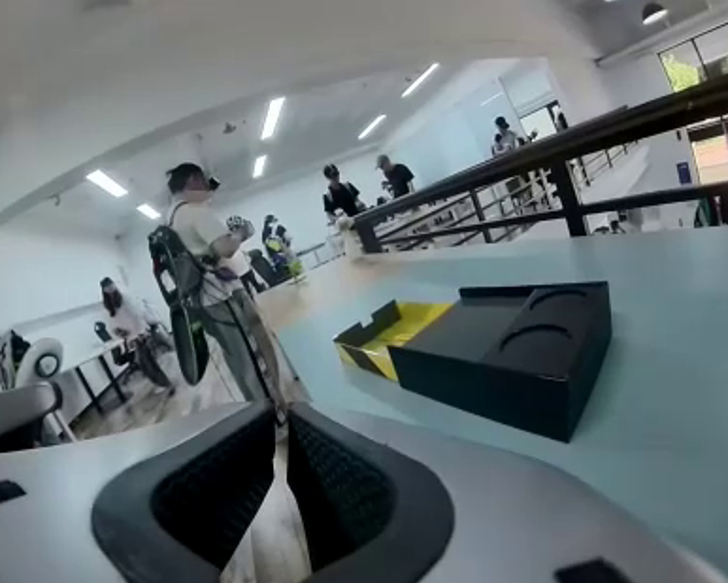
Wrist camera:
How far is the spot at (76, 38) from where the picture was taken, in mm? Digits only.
824
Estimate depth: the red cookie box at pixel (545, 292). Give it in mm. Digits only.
no red cookie box visible
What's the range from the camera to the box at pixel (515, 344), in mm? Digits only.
320
